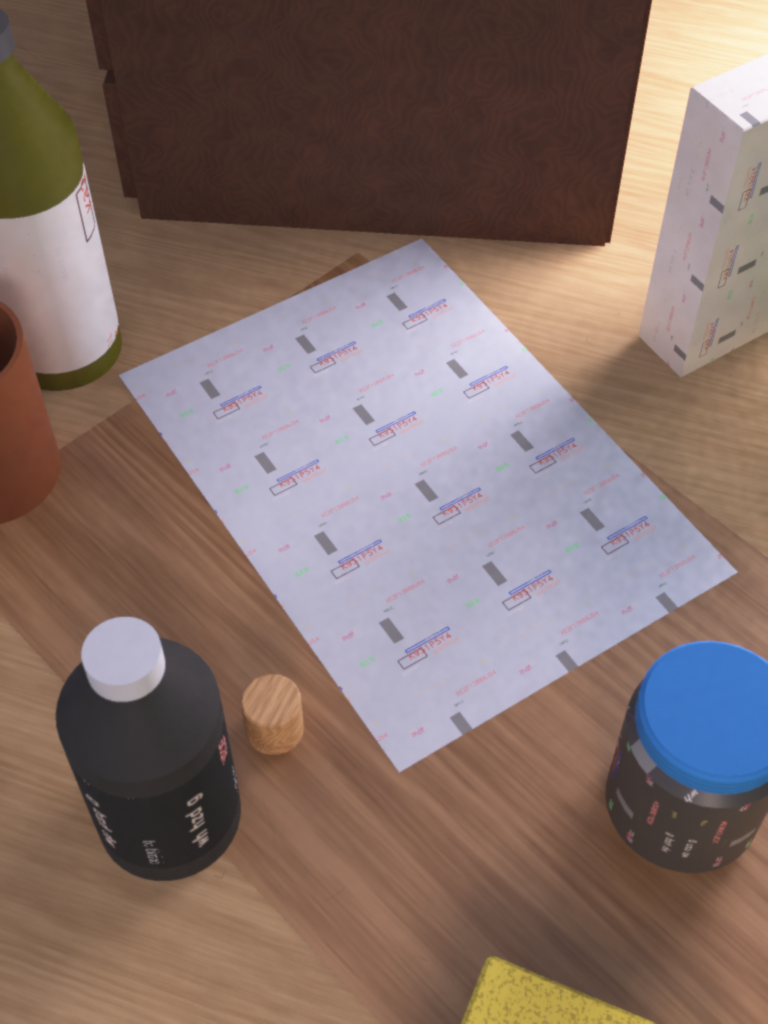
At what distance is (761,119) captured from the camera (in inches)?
26.58

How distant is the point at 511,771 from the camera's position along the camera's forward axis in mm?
668

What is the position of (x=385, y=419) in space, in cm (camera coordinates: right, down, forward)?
(0.1, -5.2, 79.5)

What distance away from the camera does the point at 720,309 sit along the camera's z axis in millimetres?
782

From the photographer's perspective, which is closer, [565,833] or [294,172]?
[565,833]

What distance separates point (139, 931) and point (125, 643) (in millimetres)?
160

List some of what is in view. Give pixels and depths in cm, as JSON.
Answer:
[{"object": "cylinder", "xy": [272, 714], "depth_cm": 65.3}]

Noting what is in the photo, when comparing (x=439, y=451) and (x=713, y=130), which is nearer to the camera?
(x=713, y=130)

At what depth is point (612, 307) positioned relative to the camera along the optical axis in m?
0.85

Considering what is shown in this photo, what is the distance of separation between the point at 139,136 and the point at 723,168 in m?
0.35

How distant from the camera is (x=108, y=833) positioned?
1.994 ft

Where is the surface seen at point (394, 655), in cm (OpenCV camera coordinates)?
(0.5, 7.2, 70.5)

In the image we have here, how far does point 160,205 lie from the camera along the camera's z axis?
88.3 centimetres

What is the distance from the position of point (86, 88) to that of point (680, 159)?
0.45 m

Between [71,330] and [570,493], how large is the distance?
28.7 cm

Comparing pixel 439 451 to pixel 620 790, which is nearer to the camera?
pixel 620 790

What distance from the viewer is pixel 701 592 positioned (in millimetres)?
727

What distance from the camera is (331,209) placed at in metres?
0.87
